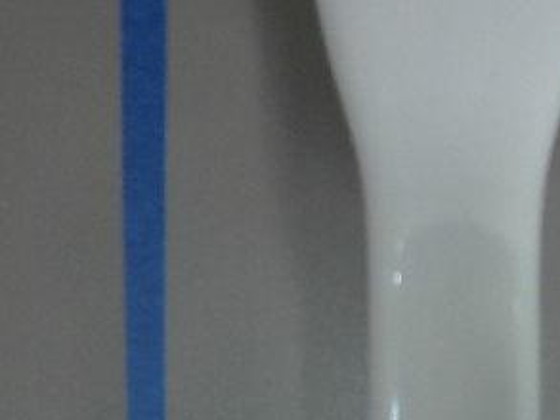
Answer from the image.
more distant of point (140, 10) / point (348, 413) = Point (348, 413)
measured distance point (532, 52) to point (8, 149) = 0.129m
estimated depth of point (209, 218) = 0.214m
foreground pick, point (532, 52) vs point (8, 149) = Point (532, 52)
